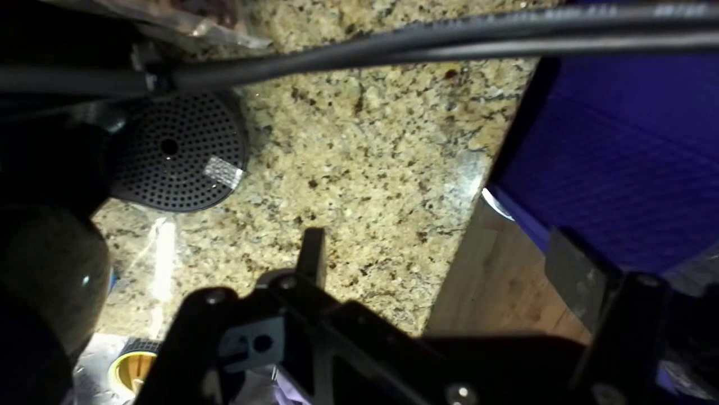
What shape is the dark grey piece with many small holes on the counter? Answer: It is round, with a flat face.
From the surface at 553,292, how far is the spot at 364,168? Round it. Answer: approximately 1.57 m
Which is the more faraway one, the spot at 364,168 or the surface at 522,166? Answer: the surface at 522,166
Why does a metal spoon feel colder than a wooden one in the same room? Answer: Metal conducts heat away from your hand faster than wood does.
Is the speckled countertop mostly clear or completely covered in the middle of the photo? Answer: mostly clear
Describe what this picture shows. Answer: A speckled stone countertop is seen from above, with a perforated dark disc on the left, a blue-purple object on the right, black cables across the top and black gripper parts at the bottom.
